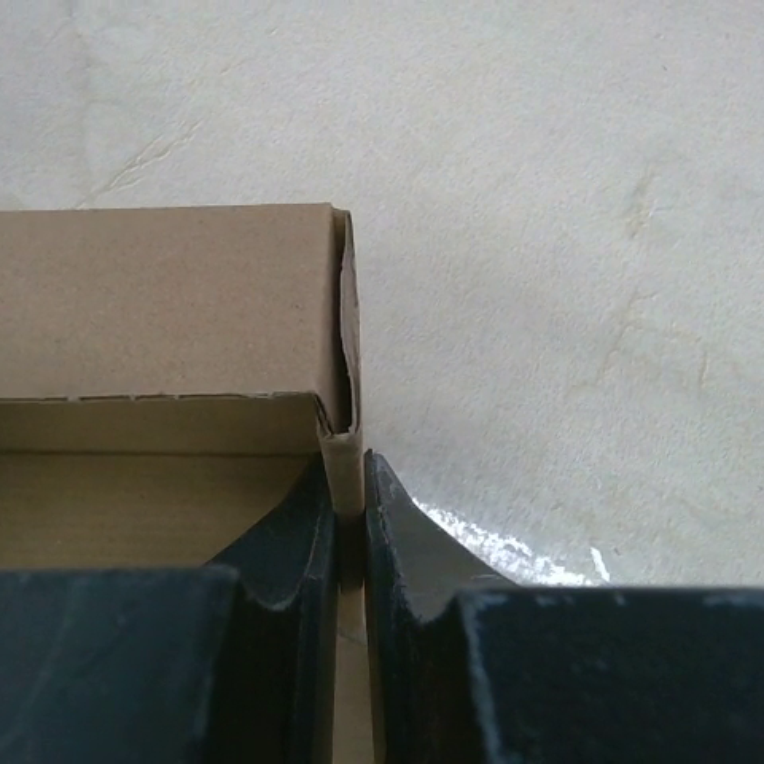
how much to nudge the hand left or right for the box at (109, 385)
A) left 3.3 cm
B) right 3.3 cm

A

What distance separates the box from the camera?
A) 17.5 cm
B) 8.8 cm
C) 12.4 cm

B

